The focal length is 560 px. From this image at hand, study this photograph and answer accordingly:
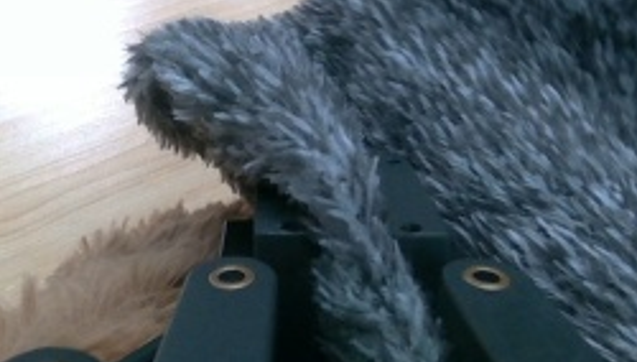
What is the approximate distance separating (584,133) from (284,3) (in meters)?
0.240

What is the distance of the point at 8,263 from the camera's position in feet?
0.652

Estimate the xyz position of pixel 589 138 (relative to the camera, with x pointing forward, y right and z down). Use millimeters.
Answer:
(140, 67, -10)

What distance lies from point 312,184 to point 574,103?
0.295 ft

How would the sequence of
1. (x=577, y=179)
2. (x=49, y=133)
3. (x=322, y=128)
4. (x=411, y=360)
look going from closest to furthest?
(x=411, y=360), (x=322, y=128), (x=577, y=179), (x=49, y=133)

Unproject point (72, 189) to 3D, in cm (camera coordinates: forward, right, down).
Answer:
(22.5, -10.2, 0.4)

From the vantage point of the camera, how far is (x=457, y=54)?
0.152 metres

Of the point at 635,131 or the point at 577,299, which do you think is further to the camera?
the point at 635,131

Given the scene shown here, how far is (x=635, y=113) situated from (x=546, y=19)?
1.33 inches

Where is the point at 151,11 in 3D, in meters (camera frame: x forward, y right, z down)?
(0.317, -0.096, -0.097)

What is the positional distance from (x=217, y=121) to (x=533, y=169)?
0.080 metres

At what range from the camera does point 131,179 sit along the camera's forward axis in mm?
234

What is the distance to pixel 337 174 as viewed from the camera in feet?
0.302

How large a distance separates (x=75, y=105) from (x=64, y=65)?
33 mm

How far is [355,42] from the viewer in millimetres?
151

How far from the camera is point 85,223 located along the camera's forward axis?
21.6cm

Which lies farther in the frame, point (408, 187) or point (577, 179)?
point (577, 179)

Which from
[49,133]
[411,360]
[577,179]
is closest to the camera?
[411,360]

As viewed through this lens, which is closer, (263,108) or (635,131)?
(263,108)

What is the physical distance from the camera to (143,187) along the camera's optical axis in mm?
232

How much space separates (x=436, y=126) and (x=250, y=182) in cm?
6.4

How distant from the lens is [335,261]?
85mm

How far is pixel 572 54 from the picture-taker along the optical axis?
150 millimetres
